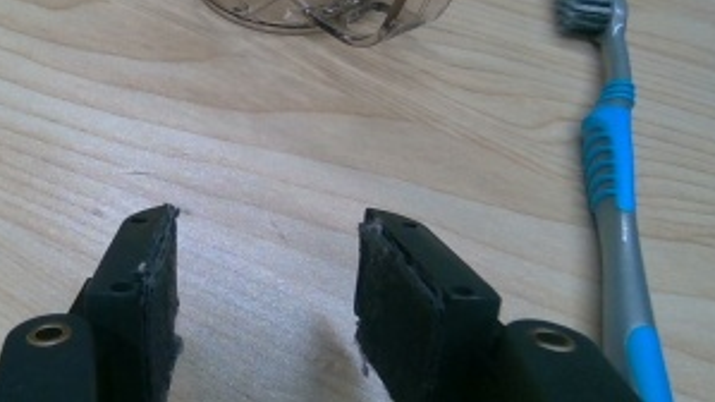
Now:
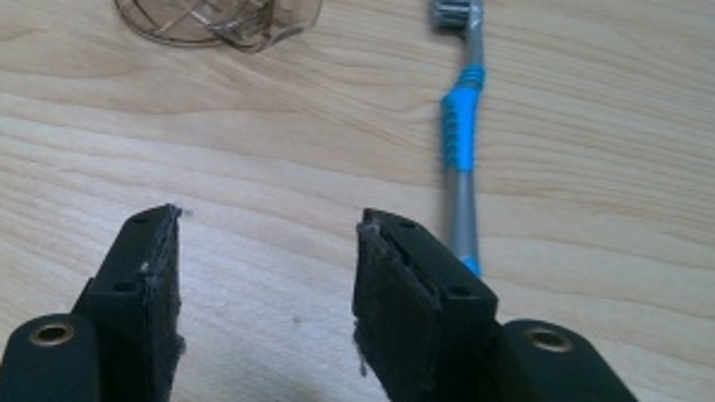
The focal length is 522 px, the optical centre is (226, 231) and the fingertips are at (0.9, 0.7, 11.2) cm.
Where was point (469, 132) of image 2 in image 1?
[628, 163]
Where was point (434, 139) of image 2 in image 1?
[571, 166]
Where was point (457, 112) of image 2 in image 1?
[611, 136]
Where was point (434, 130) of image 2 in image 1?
[570, 154]
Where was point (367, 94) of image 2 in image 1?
[488, 104]
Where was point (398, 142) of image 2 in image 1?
[529, 166]
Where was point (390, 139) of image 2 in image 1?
[520, 162]
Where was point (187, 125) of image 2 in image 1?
[281, 128]
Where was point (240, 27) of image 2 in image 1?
[344, 14]
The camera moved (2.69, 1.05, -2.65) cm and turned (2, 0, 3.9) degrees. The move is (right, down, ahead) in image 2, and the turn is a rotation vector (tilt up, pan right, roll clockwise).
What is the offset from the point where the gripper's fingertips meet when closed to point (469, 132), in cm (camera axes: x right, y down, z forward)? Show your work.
In image 1: (628, 163)
Lens distortion: small
With the camera's turn undone = (628, 163) rotated by (-2, 0, -3.9) degrees = (621, 154)
Shift in x = 621 - 469 = 152 px
Pixels from centre = 621 - 226 = 395 px
Depth = (focal length × move right - pixels from centre × move ahead) / shift = (522 × 2.69 - 395 × (-2.65)) / 152 = (1404.18 - (-1046.75)) / 152 = 2450.93 / 152 = 16.1 cm
Right of the camera = (x - centre x) × depth / focal length = (469 - 226) × 16.1 / 522 = 7.5 cm
Down from the camera = (y - centre y) × depth / focal length = (132 - 231) × 16.1 / 522 = -3.1 cm
Offset = (right, down, depth) - fingertips = (7.5, -3.1, 16.1) - (0.9, 0.7, 11.2) = (6.6, -3.8, 4.9) cm
Between the fingers? no
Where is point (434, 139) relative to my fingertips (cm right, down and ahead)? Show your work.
In image 1: (571, 166)
Lens distortion: small
With the camera's turn undone = (571, 166) rotated by (-2, 0, -3.9) degrees = (565, 161)
Shift in x = 565 - 434 = 131 px
Pixels from centre = 565 - 226 = 339 px
Depth = (focal length × move right - pixels from centre × move ahead) / shift = (522 × 2.69 - 339 × (-2.65)) / 131 = (1404.18 - (-898.35)) / 131 = 2302.53 / 131 = 17.6 cm
Right of the camera = (x - centre x) × depth / focal length = (434 - 226) × 17.6 / 522 = 7.0 cm
Down from the camera = (y - centre y) × depth / focal length = (139 - 231) × 17.6 / 522 = -3.1 cm
Offset = (right, down, depth) - fingertips = (7.0, -3.1, 17.6) - (0.9, 0.7, 11.2) = (6.1, -3.8, 6.4) cm
Between the fingers? no
